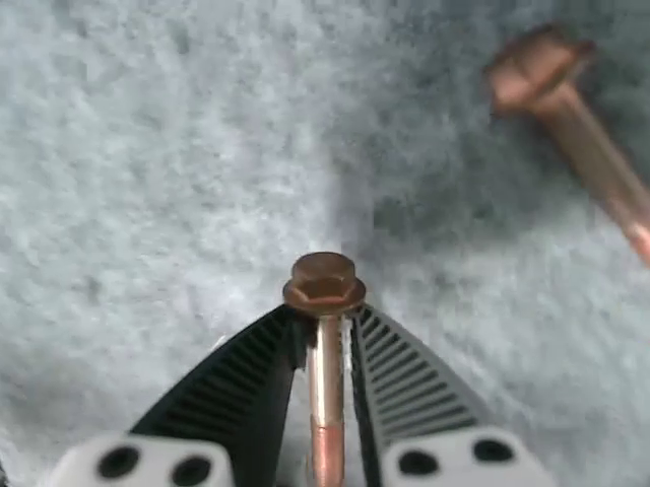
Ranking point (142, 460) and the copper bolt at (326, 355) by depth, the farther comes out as the copper bolt at (326, 355).
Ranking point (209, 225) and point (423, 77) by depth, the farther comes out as point (209, 225).
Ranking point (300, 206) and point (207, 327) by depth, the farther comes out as point (207, 327).
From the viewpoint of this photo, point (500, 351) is 13.8 cm away.
